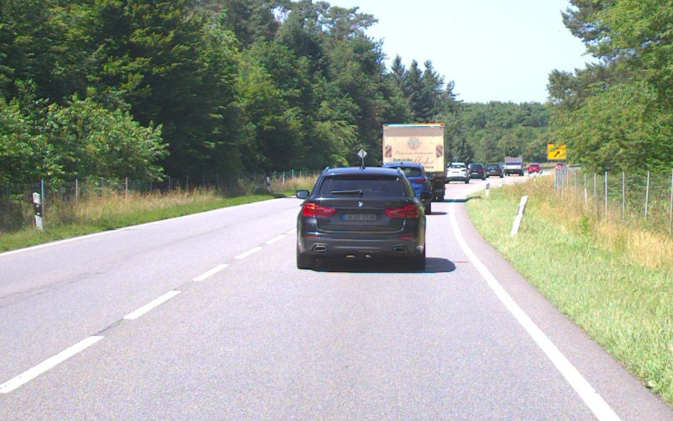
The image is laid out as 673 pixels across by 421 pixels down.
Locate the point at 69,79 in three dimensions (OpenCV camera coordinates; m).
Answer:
(-11.10, -5.42, 79.45)

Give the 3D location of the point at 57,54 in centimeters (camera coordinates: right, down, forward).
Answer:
(-1167, -646, 7985)

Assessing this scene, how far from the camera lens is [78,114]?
2546 inches

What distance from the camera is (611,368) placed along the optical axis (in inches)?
569

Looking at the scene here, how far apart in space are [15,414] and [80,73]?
68.7m

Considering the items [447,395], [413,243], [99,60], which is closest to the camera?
[447,395]

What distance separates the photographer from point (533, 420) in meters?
11.5

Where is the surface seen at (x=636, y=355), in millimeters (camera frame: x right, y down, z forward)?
(2352, 1130, 14934)

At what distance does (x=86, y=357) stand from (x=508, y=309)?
6.26 metres

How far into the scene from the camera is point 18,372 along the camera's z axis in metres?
13.8

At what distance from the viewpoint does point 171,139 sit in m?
76.9

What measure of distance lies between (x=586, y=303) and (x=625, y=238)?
1372 cm

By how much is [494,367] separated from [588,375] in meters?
0.78

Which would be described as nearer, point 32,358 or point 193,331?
point 32,358

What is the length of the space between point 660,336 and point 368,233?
10.6m

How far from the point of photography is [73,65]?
77987mm

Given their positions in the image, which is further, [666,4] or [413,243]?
[666,4]

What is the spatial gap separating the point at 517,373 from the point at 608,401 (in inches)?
69.0

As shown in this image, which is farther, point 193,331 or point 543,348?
point 193,331

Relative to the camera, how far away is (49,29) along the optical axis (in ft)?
262

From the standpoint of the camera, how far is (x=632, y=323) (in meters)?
17.1

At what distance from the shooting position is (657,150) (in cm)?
6833

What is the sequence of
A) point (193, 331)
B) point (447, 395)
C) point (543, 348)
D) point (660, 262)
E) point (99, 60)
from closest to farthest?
1. point (447, 395)
2. point (543, 348)
3. point (193, 331)
4. point (660, 262)
5. point (99, 60)
